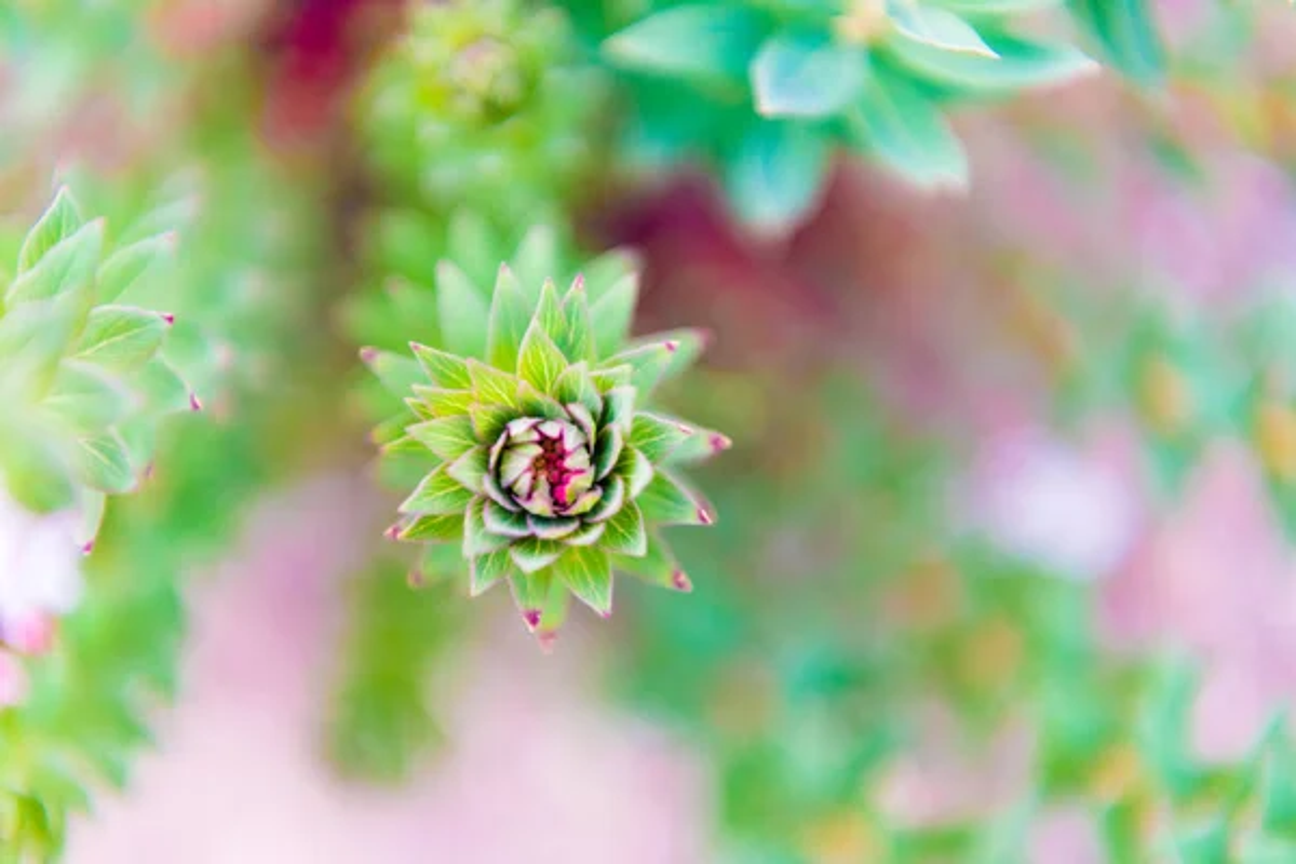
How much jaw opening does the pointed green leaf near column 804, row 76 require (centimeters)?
1 cm
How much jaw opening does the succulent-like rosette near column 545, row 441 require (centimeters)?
3 cm
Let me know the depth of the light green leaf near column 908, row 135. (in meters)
0.22 m
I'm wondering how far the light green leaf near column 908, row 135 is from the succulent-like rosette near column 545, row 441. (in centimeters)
6 cm
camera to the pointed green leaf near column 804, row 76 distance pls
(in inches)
9 in
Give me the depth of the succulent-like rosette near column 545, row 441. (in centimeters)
19 cm
